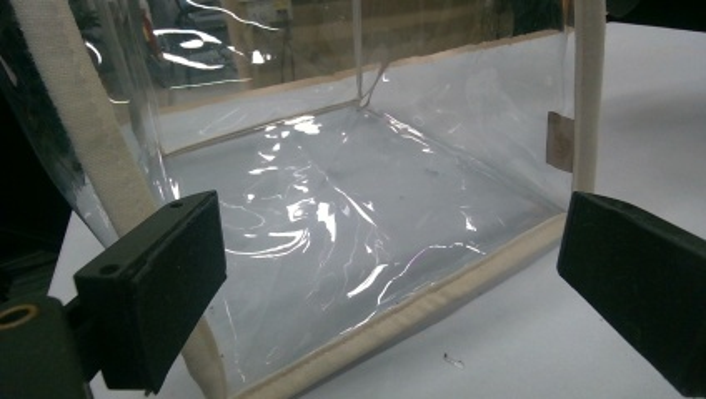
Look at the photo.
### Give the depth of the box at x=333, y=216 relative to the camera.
approx. 225 mm

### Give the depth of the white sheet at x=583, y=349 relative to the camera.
approx. 141 mm

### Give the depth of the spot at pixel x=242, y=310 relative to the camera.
approx. 172 mm

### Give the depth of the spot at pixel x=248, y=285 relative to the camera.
approx. 184 mm

